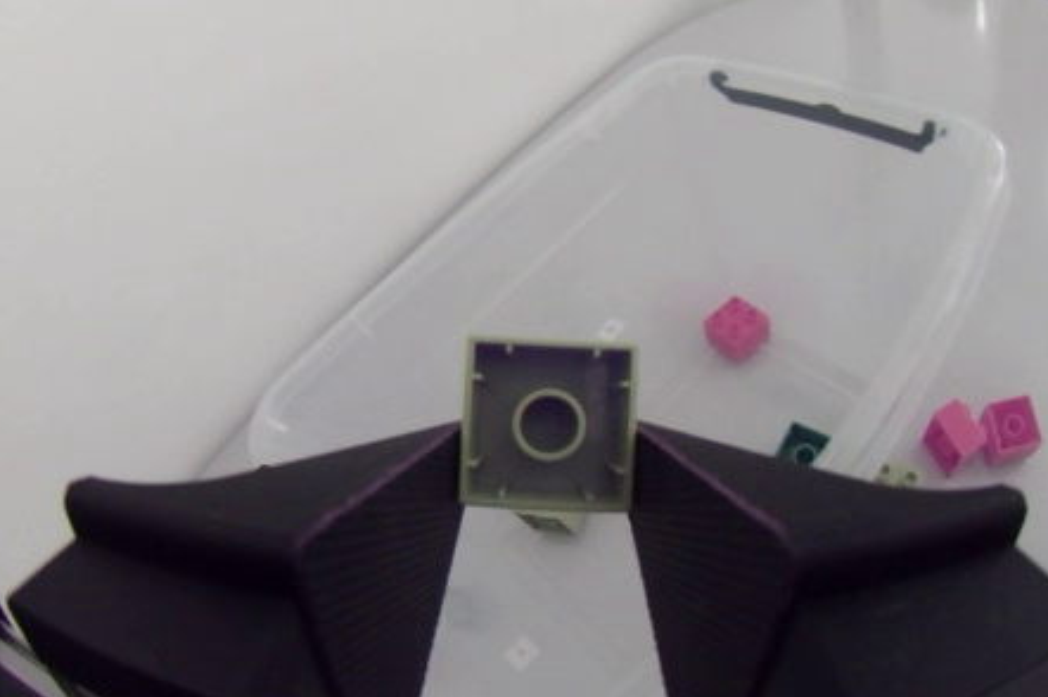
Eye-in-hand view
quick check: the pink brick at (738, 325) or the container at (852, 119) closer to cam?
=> container
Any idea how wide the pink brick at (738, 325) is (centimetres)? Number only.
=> 3.8
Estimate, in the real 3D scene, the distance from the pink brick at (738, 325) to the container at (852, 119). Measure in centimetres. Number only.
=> 15.7
